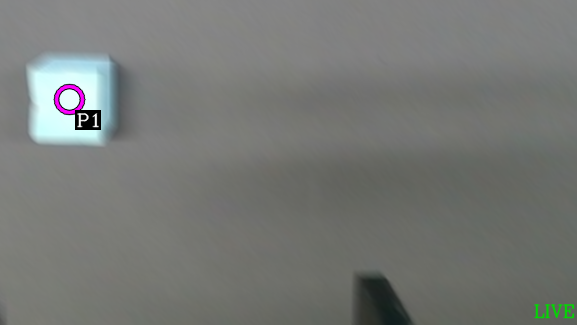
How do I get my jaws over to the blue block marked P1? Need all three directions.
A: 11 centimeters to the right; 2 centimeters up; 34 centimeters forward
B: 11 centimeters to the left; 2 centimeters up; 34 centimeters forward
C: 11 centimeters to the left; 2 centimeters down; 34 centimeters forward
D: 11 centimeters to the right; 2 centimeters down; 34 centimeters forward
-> B
